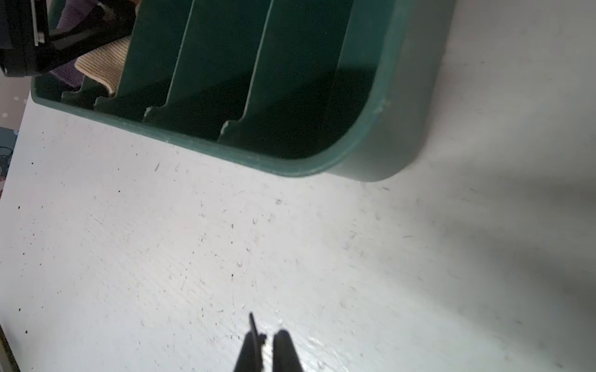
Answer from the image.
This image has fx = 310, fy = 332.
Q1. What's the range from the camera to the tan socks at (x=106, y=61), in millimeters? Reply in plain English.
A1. The z-distance from the camera to the tan socks at (x=106, y=61) is 200 mm.

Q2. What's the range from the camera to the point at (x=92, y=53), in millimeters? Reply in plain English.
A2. The z-distance from the camera to the point at (x=92, y=53) is 196 mm.

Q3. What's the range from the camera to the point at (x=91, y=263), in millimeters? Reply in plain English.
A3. The z-distance from the camera to the point at (x=91, y=263) is 308 mm.

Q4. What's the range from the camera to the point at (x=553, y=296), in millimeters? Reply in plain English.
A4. The z-distance from the camera to the point at (x=553, y=296) is 130 mm.

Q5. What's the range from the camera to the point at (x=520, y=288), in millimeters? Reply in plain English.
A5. The z-distance from the camera to the point at (x=520, y=288) is 135 mm.

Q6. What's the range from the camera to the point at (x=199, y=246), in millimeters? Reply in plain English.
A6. The z-distance from the camera to the point at (x=199, y=246) is 228 mm.

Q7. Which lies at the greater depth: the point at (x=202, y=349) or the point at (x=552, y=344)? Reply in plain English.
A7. For the point at (x=202, y=349) versus the point at (x=552, y=344), the deeper object is the point at (x=202, y=349).

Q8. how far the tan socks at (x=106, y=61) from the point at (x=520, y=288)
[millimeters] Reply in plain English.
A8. From the tan socks at (x=106, y=61) to the point at (x=520, y=288) it is 258 mm.

